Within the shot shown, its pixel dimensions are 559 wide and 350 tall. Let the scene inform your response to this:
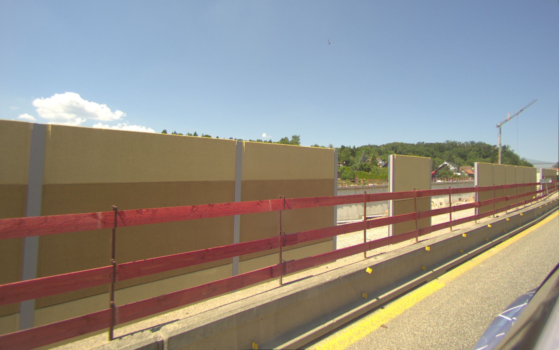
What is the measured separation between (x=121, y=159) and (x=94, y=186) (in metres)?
0.84

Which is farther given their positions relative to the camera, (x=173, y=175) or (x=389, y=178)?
(x=389, y=178)

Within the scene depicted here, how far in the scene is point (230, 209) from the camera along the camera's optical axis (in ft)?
29.6

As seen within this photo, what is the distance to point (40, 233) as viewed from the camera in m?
6.04

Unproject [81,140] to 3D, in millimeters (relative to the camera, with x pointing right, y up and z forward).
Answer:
(-4411, 677, 6570)

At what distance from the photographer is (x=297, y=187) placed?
10935 mm

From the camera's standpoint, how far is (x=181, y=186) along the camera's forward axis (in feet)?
26.3

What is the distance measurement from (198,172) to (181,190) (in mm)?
710

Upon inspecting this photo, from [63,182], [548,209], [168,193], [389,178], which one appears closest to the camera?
[63,182]

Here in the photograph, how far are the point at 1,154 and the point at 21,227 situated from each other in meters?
1.44

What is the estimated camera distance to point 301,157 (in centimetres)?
1110

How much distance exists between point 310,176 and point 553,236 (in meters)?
7.10

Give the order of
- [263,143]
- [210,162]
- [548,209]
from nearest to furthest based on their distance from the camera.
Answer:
[210,162] < [263,143] < [548,209]

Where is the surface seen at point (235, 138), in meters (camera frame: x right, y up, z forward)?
(-1.30, 1.01, 9.26)

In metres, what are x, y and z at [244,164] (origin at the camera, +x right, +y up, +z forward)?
(-1.01, 0.21, 9.43)

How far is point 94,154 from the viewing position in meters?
6.72

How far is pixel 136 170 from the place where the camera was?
7.31 m

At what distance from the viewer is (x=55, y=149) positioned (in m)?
6.25

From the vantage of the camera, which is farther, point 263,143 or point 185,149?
point 263,143

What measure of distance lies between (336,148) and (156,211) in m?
7.78

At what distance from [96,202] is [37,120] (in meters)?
2.03

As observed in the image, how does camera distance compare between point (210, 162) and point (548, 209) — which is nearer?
point (210, 162)

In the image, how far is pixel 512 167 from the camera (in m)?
32.8
